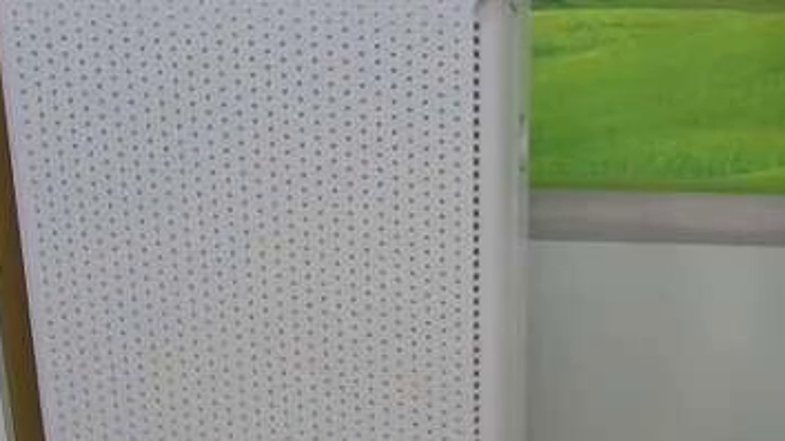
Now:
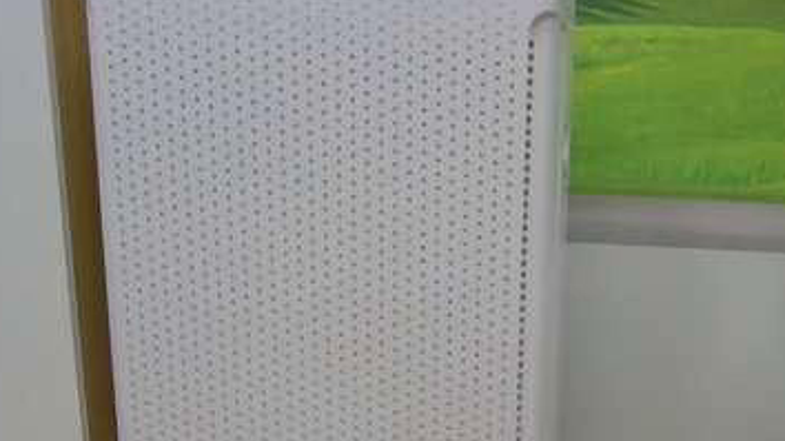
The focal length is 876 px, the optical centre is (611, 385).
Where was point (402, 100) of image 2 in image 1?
[338, 90]
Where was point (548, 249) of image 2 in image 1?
[503, 246]
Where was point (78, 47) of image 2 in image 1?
out of view
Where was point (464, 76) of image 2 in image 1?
[405, 62]
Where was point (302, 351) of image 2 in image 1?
[241, 363]
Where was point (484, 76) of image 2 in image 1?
[426, 62]
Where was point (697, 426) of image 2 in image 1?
[675, 430]
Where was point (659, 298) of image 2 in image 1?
[632, 296]
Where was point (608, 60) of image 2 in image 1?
[572, 47]
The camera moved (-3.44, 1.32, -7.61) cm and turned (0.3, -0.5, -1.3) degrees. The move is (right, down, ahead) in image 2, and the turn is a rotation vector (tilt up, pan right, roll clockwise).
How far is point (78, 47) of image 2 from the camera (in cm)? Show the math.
Match in image 1: out of view, so can't triangulate
Depth ≈ 108.8 cm
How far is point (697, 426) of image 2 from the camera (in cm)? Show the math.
Match in image 1: (675, 430)
Lens distortion: small
Corrected for the turn = (675, 430) rotated by (-0.3, 0.5, 1.3) degrees = (682, 436)
Shift in x = 682 - 697 = -15 px
Pixels from centre = 682 - 611 = 71 px
Depth = (focal length * move right - pixels from centre * move ahead) / shift = (876 * (-3.44) - 71 * (-7.61)) / (-15) = (-3013.44 - (-540.31)) / (-15) = -2473.13 / (-15) = 164.9 cm
